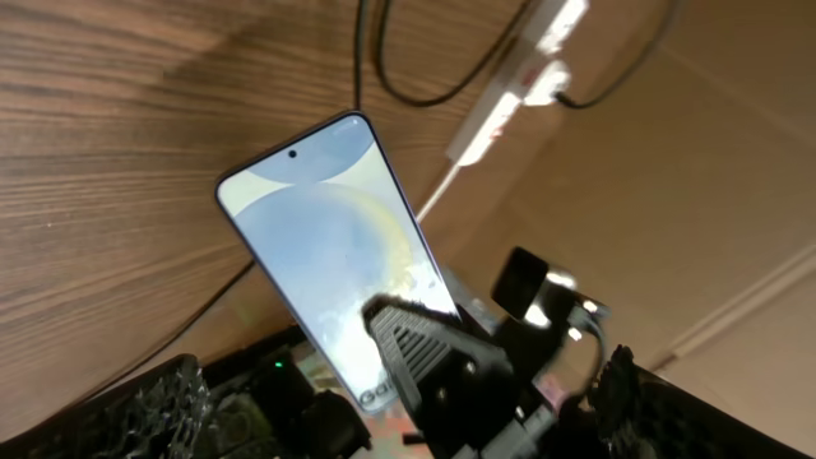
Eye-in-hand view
end effector lateral offset to the phone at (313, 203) = 42 mm to the left
the phone offset from the jaw tips along pointing direction = 98 mm
